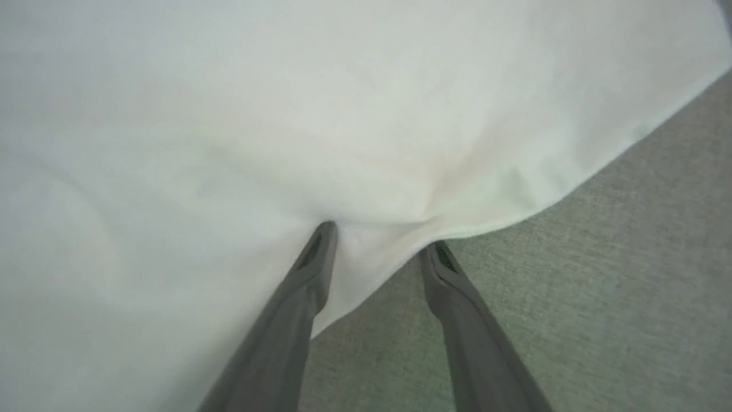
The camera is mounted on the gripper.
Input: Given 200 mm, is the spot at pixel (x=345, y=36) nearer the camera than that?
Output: yes
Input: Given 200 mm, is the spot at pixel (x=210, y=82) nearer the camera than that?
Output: yes
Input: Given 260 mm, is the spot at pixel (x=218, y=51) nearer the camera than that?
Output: yes
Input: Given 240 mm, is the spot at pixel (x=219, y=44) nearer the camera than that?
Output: yes
